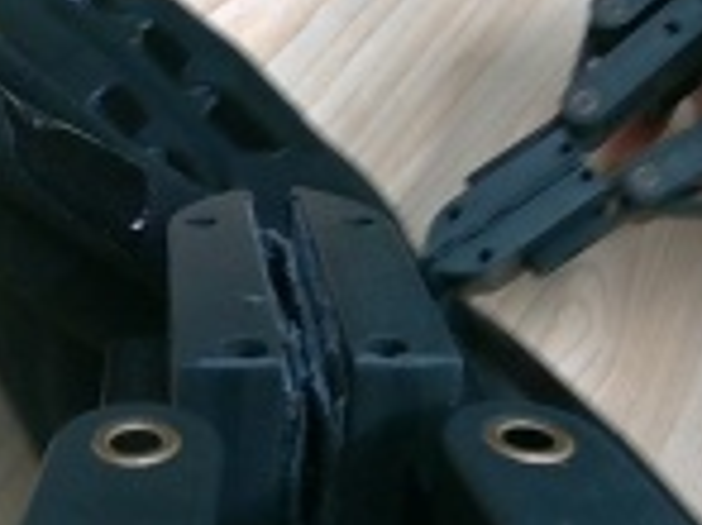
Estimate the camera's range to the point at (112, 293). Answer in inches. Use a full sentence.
The estimated depth of the point at (112, 293) from the camera is 4.7 in.
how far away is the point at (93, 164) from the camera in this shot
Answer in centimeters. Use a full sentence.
The z-distance from the camera to the point at (93, 164) is 11.8 cm.
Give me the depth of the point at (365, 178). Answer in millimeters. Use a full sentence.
The distance between the lens and the point at (365, 178) is 243 mm.
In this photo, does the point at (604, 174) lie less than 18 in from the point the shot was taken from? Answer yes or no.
yes
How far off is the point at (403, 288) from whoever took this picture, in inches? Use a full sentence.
In this image, the depth of the point at (403, 288) is roughly 3.8 in.
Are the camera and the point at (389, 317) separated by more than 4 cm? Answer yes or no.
yes
